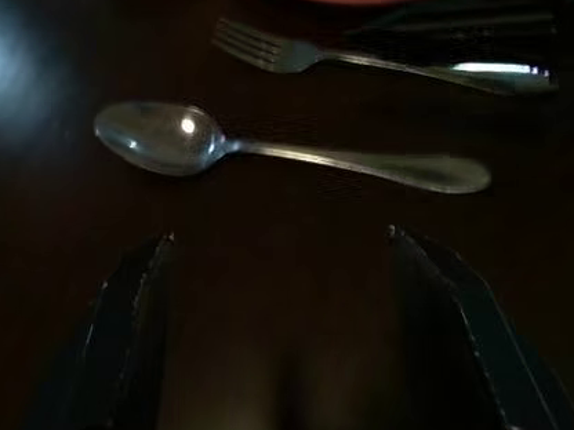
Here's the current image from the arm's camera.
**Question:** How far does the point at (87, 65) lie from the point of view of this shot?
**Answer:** 30.5 cm

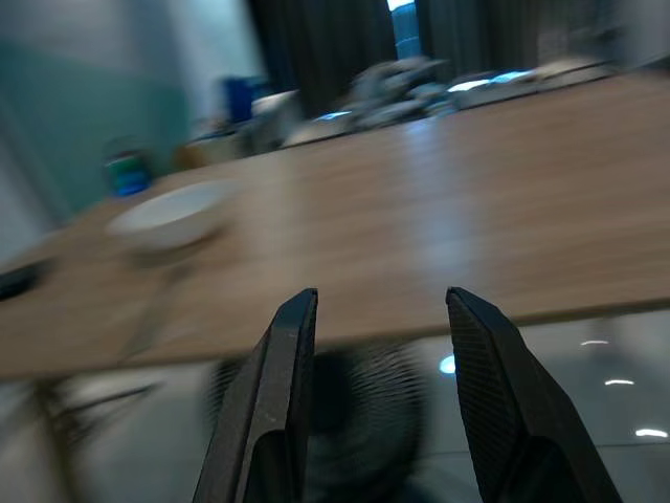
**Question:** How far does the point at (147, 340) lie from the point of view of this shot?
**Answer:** 35.7 cm

